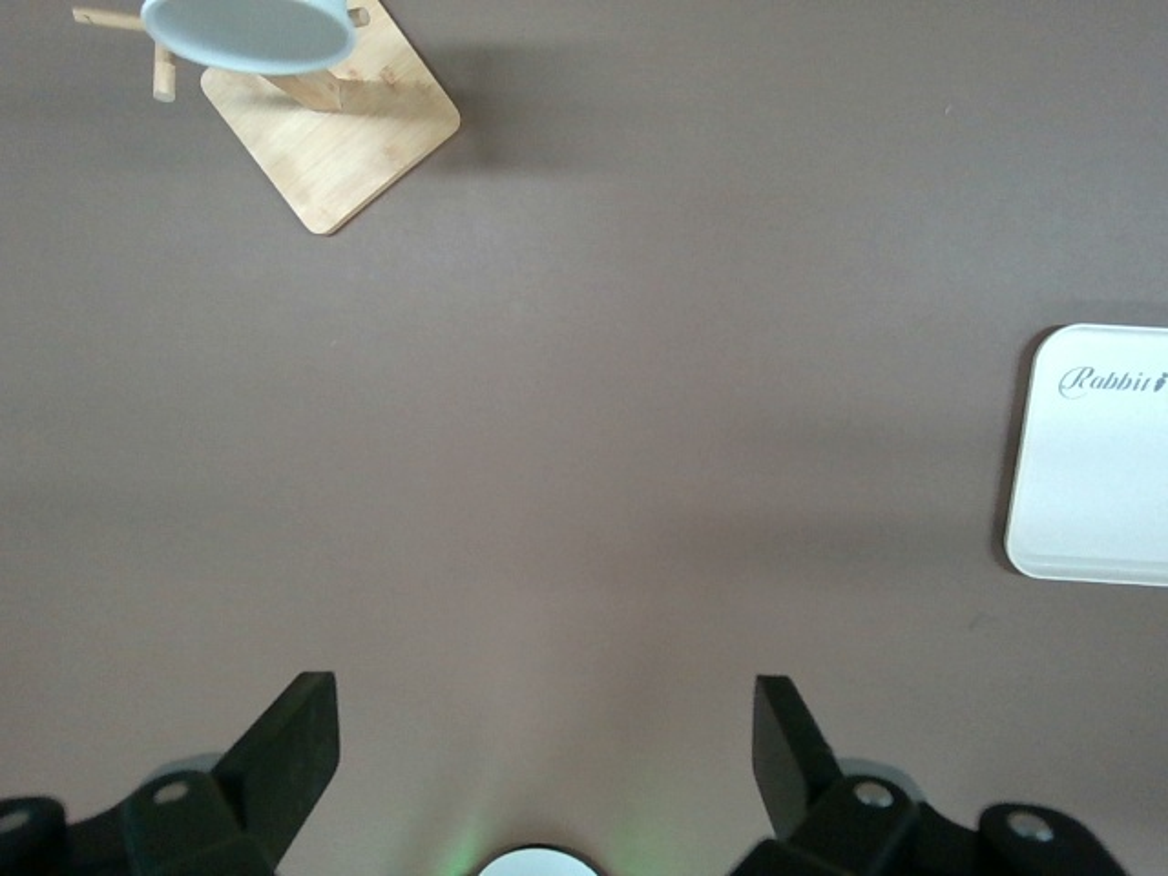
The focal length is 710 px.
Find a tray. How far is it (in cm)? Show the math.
Pixel: (1095, 458)
Edges: (1085, 323), (1085, 581)
Span in pixels = 581 - 323 = 258 px
True span ≈ 22.5 cm
Distance from the camera = focal length * true span / span in pixels = 710 * 22.5 / 258 = 61.9 cm
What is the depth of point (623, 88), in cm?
57.3
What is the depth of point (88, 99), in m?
0.595
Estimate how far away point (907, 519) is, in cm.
62.2
